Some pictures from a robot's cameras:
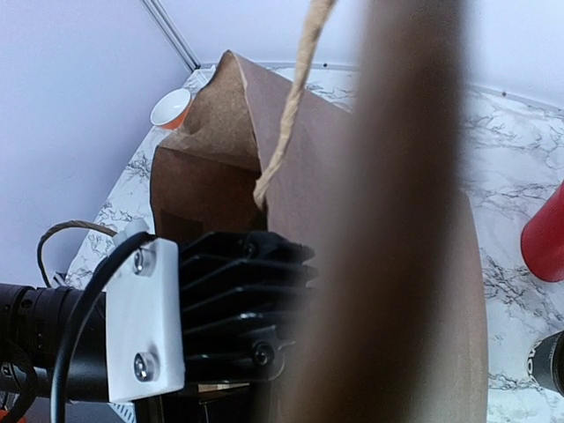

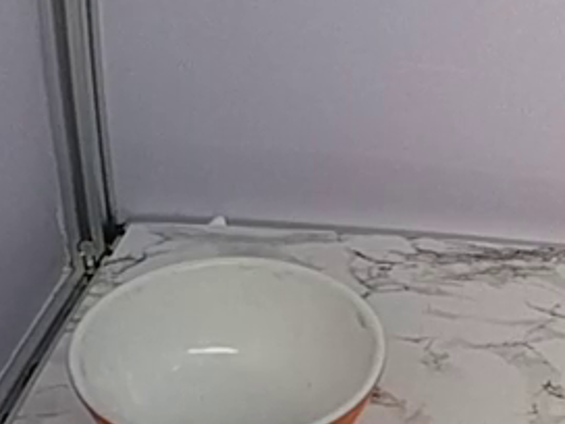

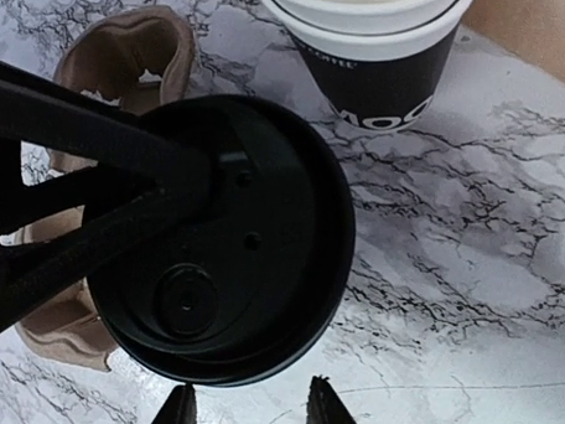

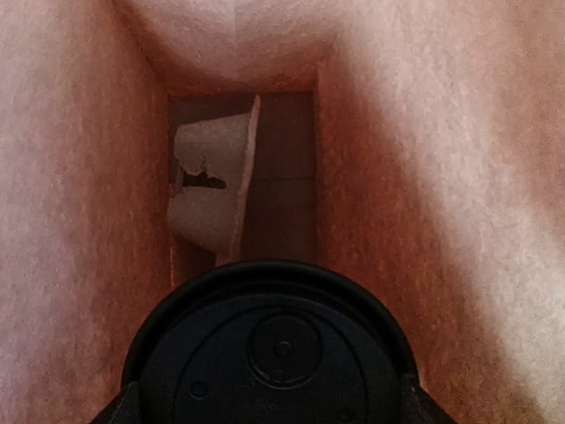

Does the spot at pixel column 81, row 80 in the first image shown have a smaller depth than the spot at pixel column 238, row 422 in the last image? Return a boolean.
false
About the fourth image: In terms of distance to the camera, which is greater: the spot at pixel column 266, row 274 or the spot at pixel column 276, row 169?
the spot at pixel column 276, row 169
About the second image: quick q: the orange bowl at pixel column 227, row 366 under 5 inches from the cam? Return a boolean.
false
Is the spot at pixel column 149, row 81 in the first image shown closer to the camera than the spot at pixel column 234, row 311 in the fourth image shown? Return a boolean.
false
